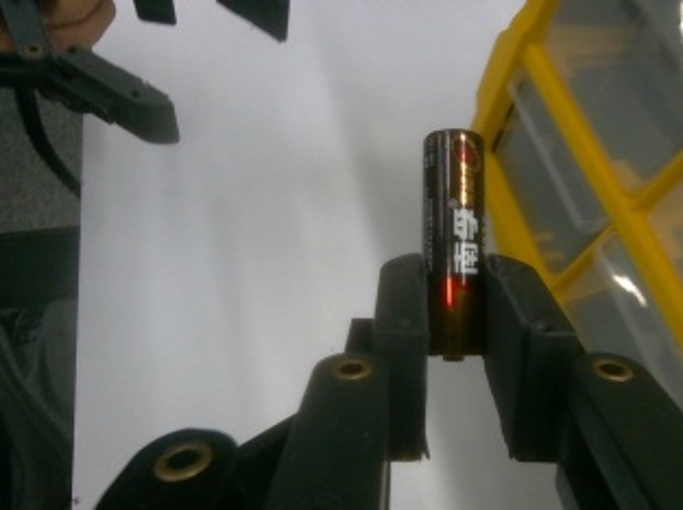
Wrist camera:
the battery size along longest axis: 5.5 centimeters.
the battery real width: 1.4 centimeters.
the battery camera range: 11.4 centimeters.
